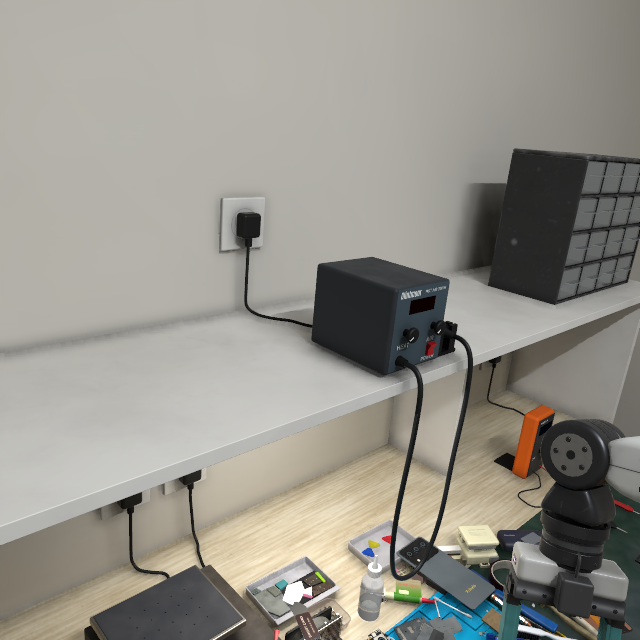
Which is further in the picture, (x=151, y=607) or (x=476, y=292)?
(x=476, y=292)

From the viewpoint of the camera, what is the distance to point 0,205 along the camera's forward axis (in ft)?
2.29

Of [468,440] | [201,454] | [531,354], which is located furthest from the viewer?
[531,354]

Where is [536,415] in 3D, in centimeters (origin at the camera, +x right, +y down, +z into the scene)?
(48.4, 21.3, 129.3)

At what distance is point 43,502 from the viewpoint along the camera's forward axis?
47.7cm

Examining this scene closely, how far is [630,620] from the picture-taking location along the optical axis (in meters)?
0.96

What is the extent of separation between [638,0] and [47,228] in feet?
5.74

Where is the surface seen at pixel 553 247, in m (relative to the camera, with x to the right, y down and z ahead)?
(0.477, -0.148, 1.182)

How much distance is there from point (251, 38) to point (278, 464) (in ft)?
2.57

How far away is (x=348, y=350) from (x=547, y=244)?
60.6cm

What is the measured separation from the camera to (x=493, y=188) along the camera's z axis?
1.43 metres

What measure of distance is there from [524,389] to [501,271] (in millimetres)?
620

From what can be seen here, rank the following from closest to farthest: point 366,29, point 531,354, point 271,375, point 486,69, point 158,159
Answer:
1. point 271,375
2. point 158,159
3. point 366,29
4. point 486,69
5. point 531,354

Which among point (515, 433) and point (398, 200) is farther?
point (515, 433)

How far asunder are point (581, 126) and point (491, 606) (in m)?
1.32

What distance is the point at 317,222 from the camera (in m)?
1.06

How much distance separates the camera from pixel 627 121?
6.063 ft

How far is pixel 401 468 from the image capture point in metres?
1.33

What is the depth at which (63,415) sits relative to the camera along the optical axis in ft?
2.00

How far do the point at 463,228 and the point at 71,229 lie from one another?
3.035 feet

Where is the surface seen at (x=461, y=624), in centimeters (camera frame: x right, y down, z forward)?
(22.5, 48.4, 92.0)

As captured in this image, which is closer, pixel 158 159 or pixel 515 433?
pixel 158 159

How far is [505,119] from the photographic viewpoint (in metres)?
1.38
